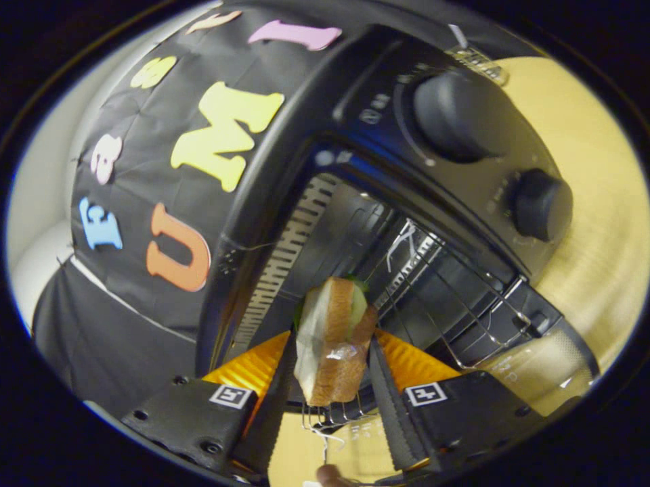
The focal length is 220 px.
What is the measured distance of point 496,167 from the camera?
2.44 inches

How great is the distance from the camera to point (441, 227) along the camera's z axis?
0.261ft

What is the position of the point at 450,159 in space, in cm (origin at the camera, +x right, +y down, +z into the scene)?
(4.4, -3.4, 6.2)

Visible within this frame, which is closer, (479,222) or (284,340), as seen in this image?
(479,222)

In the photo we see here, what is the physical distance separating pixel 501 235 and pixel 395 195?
59 mm

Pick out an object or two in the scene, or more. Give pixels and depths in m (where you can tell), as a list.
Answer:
- wire rack (469,317)
- toaster oven (327,168): 0.068 m
- tabletop (598,223)
- sandwich (335,337): 0.108 m

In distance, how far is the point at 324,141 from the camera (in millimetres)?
62

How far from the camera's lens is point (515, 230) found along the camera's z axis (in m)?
0.075

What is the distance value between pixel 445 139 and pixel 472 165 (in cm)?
1.9

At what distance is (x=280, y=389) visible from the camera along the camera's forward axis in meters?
0.071

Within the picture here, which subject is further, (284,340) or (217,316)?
(284,340)

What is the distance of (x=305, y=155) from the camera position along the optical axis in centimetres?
6.4

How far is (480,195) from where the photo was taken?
0.068 m

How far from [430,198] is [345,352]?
0.098 metres

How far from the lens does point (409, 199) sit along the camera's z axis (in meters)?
0.073

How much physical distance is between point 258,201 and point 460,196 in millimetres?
73

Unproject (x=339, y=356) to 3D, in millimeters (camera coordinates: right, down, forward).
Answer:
(7, 71, 104)
